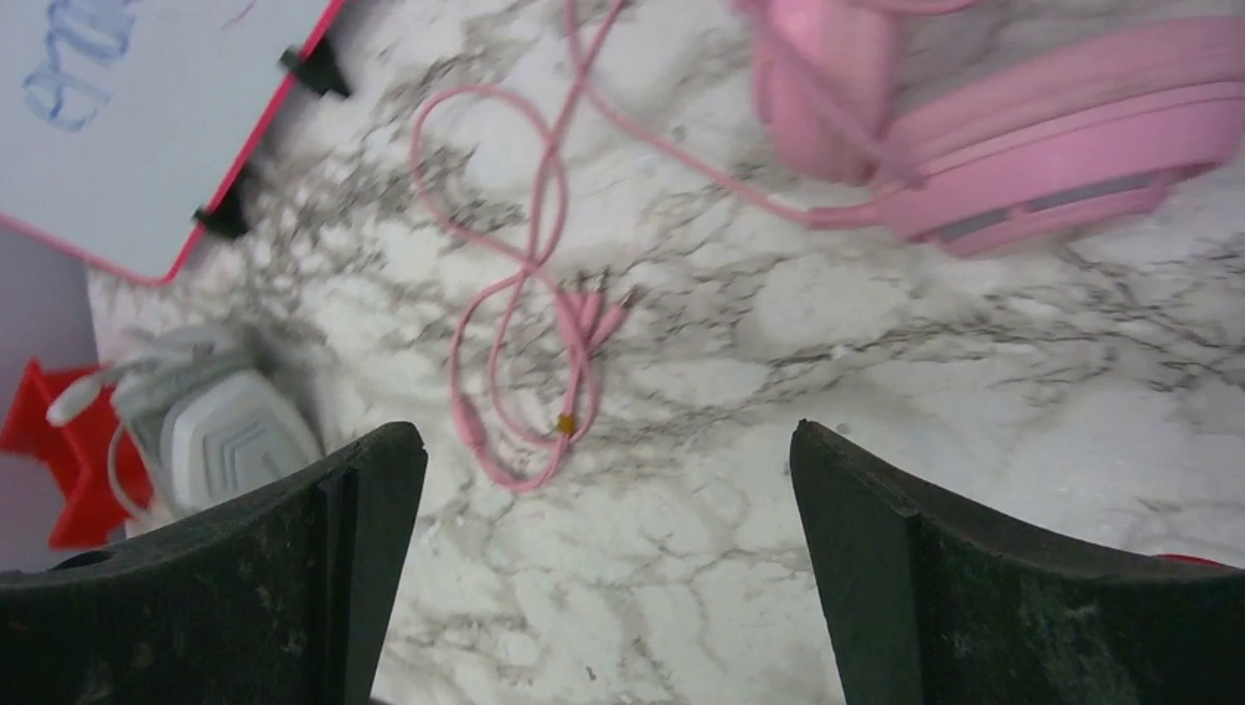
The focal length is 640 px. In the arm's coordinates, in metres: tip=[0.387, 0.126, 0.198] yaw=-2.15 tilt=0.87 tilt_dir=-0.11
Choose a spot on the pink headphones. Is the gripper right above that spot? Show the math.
Pink headphones: pixel (1056, 147)
Where the gripper would land: (797, 352)
Error right in the image ≈ 0.093 m
Error up in the image ≈ 0.070 m
Image right, in the arm's axes = (cos(yaw), sin(yaw)) = (cos(-2.15), sin(-2.15)) = (-0.547, -0.837)
Image up, in the arm's axes = (-sin(yaw), cos(yaw)) = (0.837, -0.547)
Move = error right × image right + error up × image up = 0.093 × (-0.547, -0.837) + 0.070 × (0.837, -0.547) = (0.008, -0.116) m
Target = tip + move = (0.387, 0.126) + (0.008, -0.116) = (0.395, 0.010) m
Distance to move = √(0.008² + (-0.116)²) = 0.116 m
Lined up (within 0.02 m)? 0.116 ≥ 0.02, so no
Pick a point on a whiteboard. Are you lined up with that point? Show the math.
Whiteboard: pixel (144, 84)
Where the gripper would land: (797, 352)
Error right in the image ≈ -0.399 m
Error up in the image ≈ 0.164 m
Image right, in the arm's axes = (cos(yaw), sin(yaw)) = (cos(-2.15), sin(-2.15)) = (-0.547, -0.837)
Image up, in the arm's axes = (-sin(yaw), cos(yaw)) = (0.837, -0.547)
Move = error right × image right + error up × image up = -0.399 × (-0.547, -0.837) + 0.164 × (0.837, -0.547) = (0.356, 0.244) m
Target = tip + move = (0.387, 0.126) + (0.356, 0.244) = (0.743, 0.370) m
Distance to move = √(0.356² + 0.244²) = 0.432 m
Lined up (within 0.02 m)? 0.432 ≥ 0.02, so no
